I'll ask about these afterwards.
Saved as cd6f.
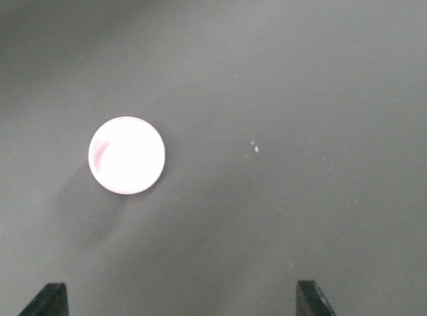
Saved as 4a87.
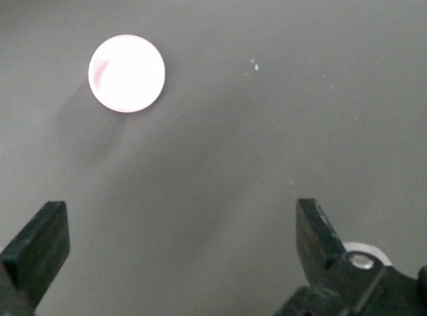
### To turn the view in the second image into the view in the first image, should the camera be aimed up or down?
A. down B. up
B.

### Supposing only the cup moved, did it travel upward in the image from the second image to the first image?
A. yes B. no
B.

